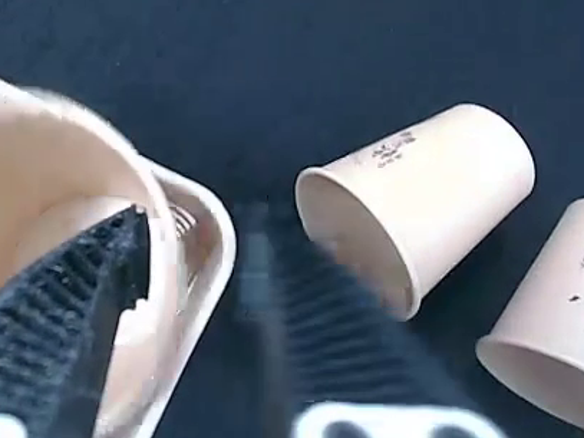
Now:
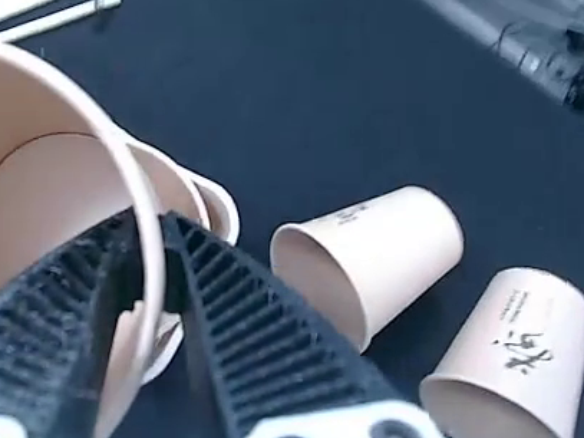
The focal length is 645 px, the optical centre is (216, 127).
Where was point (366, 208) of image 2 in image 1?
[411, 141]
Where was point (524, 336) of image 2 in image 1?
out of view
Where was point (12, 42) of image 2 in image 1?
out of view
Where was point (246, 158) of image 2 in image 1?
[263, 76]
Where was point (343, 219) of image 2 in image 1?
[384, 158]
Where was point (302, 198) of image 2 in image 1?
[333, 120]
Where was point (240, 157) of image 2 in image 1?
[256, 75]
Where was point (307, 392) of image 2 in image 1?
on the gripper
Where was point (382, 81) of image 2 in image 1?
out of view
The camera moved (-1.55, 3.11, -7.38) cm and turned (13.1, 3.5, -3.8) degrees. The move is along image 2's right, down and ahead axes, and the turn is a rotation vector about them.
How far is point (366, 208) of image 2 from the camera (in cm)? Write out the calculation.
In image 1: (411, 141)
Lens distortion: small
Corrected for the turn = (411, 141) rotated by (-13.1, -3.5, 3.8) degrees = (368, 302)
Parallax in y = 302 − 208 = 94 px
Pixels from centre = 302 − 127 = 175 px
Depth = (focal length × move down − pixels from centre × move ahead) ÷ parallax = (645 × 3.11 − 175 × (-7.38)) ÷ 94 = (2005.95 − (-1291.5)) ÷ 94 = 3297.45 ÷ 94 = 35.1 cm
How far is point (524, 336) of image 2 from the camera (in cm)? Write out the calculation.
In image 1: out of view, so can't triangulate
Depth ≈ 32.1 cm
